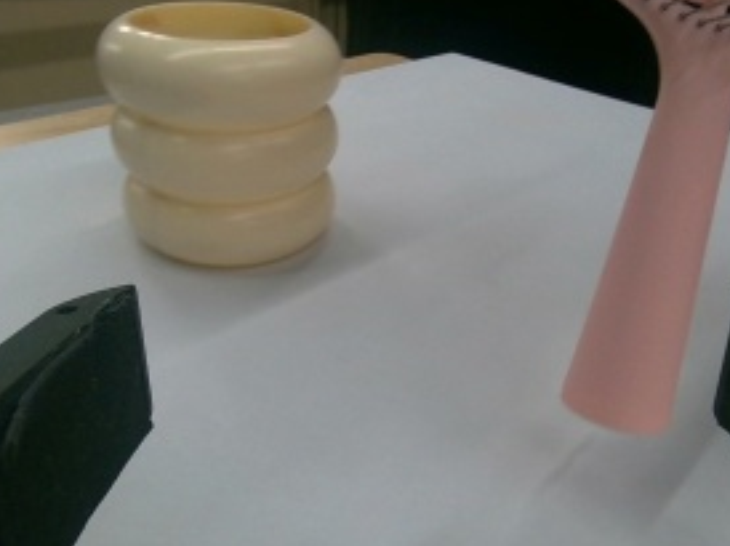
Question: Depth estimate for the hairbrush located at column 712, row 17, please. In cm, please. Digits only.
Answer: 13.2

Question: What depth does the camera see the pink handle at? In cm, please. Digits only.
Answer: 15.7

Question: I'm curious how long the pink handle is. In cm, please. Digits only.
Answer: 9.4

